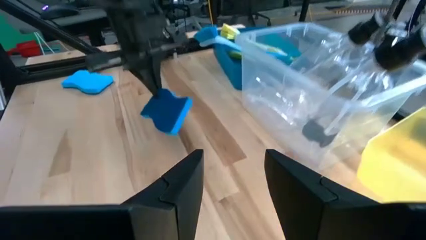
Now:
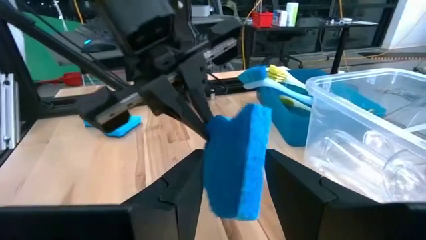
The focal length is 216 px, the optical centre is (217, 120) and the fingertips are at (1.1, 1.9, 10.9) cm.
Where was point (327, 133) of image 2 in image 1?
[255, 75]
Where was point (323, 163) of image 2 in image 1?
[257, 98]
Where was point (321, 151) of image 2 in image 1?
[254, 89]
